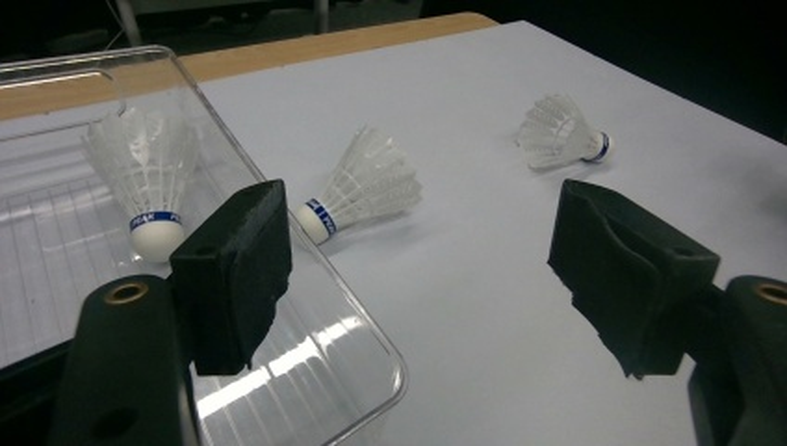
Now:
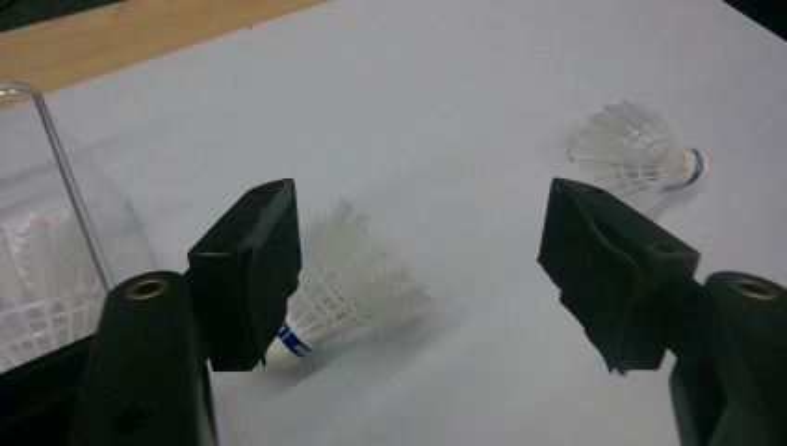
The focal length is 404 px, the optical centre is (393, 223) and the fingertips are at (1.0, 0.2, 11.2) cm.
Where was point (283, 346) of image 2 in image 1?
[317, 217]
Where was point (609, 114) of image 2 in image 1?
[539, 109]
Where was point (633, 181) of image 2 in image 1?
[563, 158]
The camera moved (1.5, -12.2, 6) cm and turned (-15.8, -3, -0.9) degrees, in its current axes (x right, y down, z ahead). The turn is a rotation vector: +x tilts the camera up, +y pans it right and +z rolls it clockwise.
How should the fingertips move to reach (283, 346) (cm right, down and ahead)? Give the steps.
Match in image 1: (317, 217)
Lens distortion: small
Without the rotation = (317, 217) rotated by (15.8, 3, 0.9) degrees = (337, 102)
Shift in y = 102 - 346 = -244 px
Pixels from centre = 102 - 223 = -121 px
Depth = (focal length · move down - pixels from centre · move ahead) / shift = (404 · (-12.2) - (-121) · 6) / (-244) = (-4928.8 - (-726)) / (-244) = -4202.8 / (-244) = 17.2 cm
Right of the camera = (x - centre x) · depth / focal length = (283 - 393) · 17.2 / 404 = -4.7 cm
Down from the camera = (y - centre y) · depth / focal length = (346 - 223) · 17.2 / 404 = 5.2 cm
From the fingertips = (right, down, depth) - fingertips = (-4.7, 5.2, 17.2) - (1.0, 0.2, 11.2) = (-5.7, 5.0, 6.0) cm
Would the fingertips close on that exact spot? no
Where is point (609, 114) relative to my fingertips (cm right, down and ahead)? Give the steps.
Match in image 1: (539, 109)
Lens distortion: small
Without the rotation = (539, 109) rotated by (15.8, 3, 0.9) degrees = (588, -27)
Shift in y = -27 - 114 = -141 px
Pixels from centre = -27 - 223 = -250 px
Depth = (focal length · move down - pixels from centre · move ahead) / shift = (404 · (-12.2) - (-250) · 6) / (-141) = (-4928.8 - (-1500)) / (-141) = -3428.8 / (-141) = 24.3 cm
Right of the camera = (x - centre x) · depth / focal length = (609 - 393) · 24.3 / 404 = 13.0 cm
Down from the camera = (y - centre y) · depth / focal length = (114 - 223) · 24.3 / 404 = -6.6 cm
From the fingertips = (right, down, depth) - fingertips = (13.0, -6.6, 24.3) - (1.0, 0.2, 11.2) = (12.0, -6.8, 13.1) cm
Would the fingertips close on that exact spot? no
